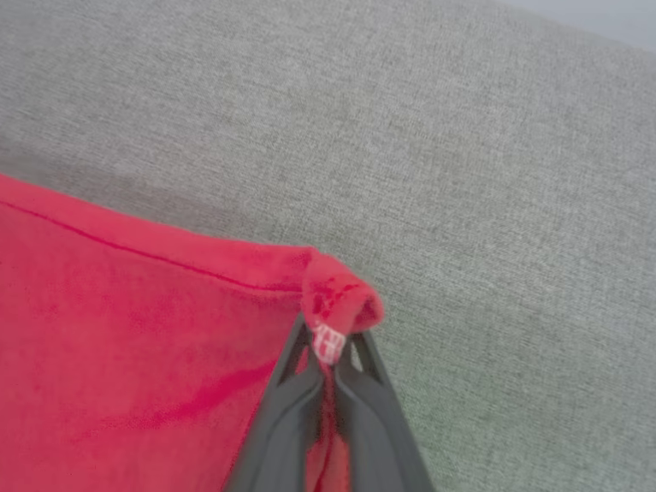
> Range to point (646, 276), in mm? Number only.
182
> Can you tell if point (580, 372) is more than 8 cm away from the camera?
yes
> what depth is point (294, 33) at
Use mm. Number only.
207
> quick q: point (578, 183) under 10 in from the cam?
yes
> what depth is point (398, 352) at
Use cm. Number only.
16.3
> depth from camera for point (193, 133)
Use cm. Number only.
18.4
